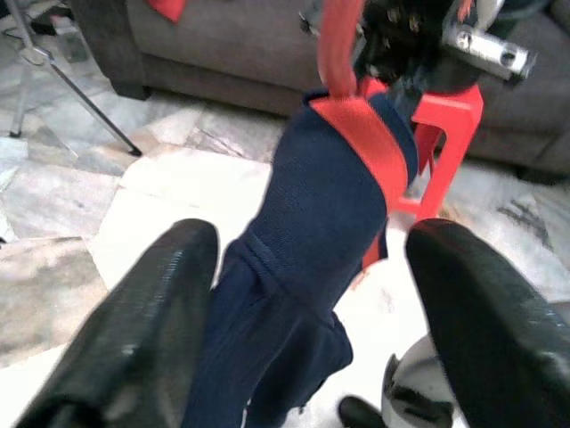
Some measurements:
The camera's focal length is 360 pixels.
proximity winner point [140, 136] vs point [493, 299] - Point [493, 299]
measured distance point [410, 392] to point [160, 292] - 46.9 centimeters
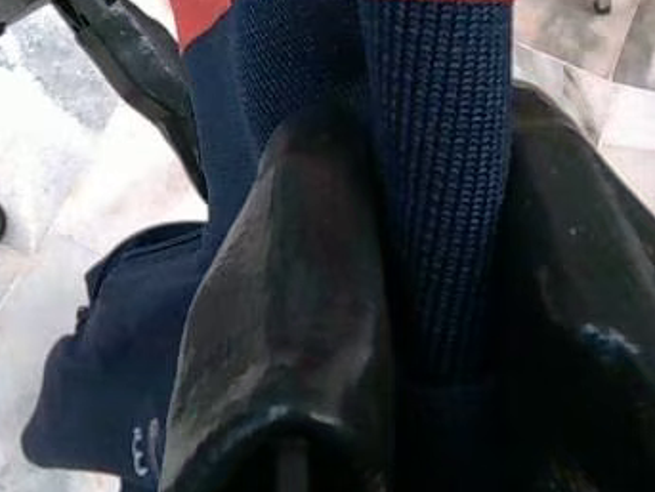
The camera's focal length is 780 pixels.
proximity winner point [401, 203] vs point [88, 157] - Point [401, 203]
measured distance point [459, 174] to point [401, 203] - 0.6 centimeters
